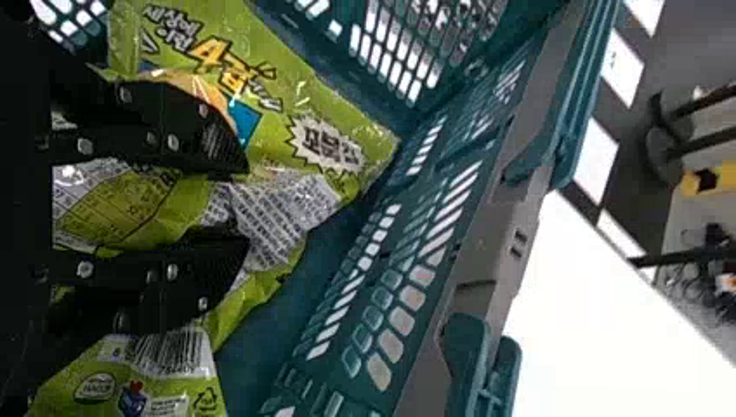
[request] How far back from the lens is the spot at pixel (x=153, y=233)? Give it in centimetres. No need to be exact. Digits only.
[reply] 18
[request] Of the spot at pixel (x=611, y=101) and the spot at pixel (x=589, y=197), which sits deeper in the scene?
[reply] spot at pixel (x=611, y=101)
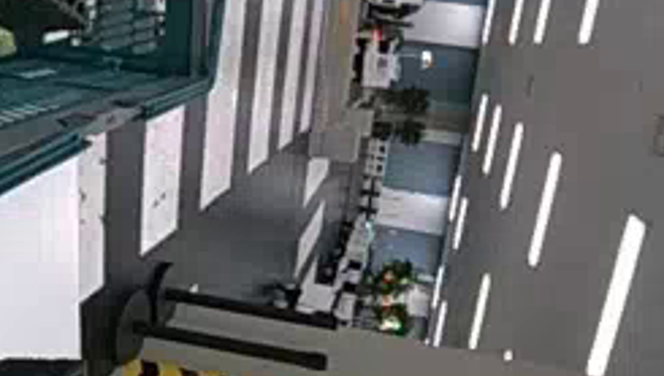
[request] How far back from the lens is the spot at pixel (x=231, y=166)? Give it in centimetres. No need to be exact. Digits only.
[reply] 373
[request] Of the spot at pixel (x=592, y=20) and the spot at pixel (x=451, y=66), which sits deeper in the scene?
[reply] spot at pixel (x=451, y=66)
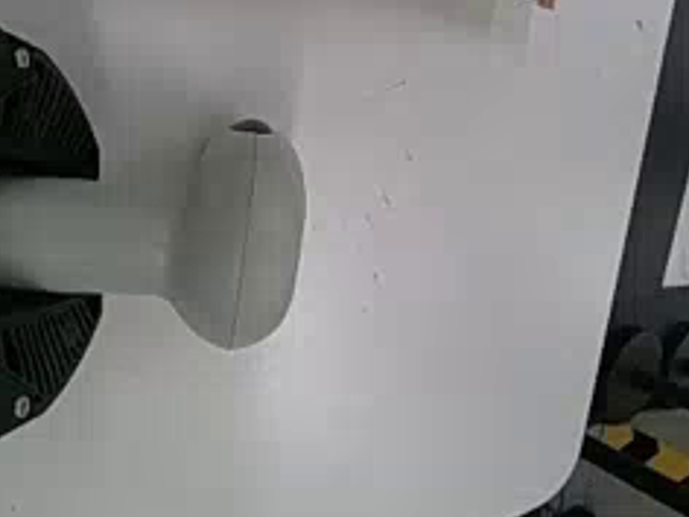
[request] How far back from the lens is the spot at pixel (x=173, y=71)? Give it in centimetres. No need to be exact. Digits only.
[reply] 22
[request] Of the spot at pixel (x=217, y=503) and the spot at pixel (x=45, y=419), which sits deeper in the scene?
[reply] spot at pixel (x=217, y=503)
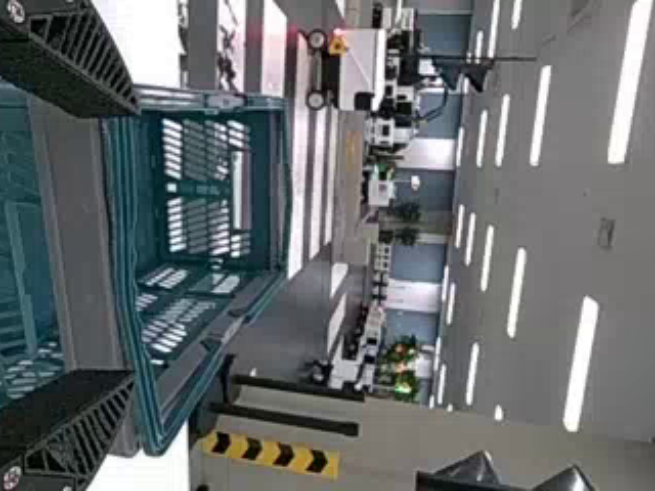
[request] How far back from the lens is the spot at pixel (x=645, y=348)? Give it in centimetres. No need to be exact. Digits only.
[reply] 305
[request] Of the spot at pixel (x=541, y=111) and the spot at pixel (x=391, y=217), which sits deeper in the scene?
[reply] spot at pixel (x=391, y=217)
